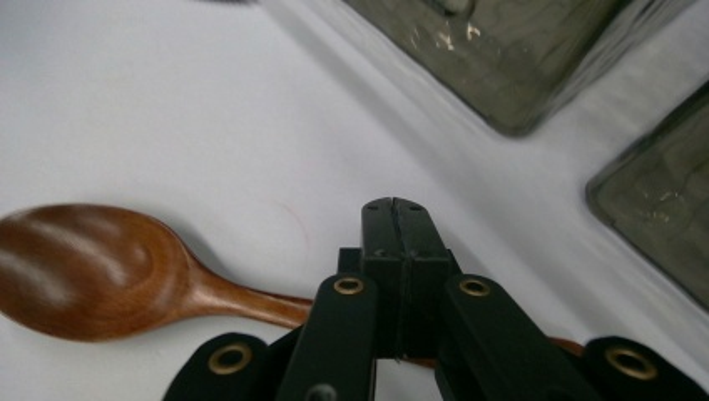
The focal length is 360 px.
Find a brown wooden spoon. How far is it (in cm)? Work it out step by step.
Location: (92, 268)
Endpoints: (155, 219), (155, 328)
Apparent size = 328 − 219 = 109 px
True size ≈ 3.4 cm
Depth = focal length × true size / apparent size = 360 × 3.4 / 109 = 11.2 cm
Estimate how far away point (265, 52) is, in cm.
15.8
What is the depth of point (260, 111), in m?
0.146
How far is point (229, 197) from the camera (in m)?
0.131
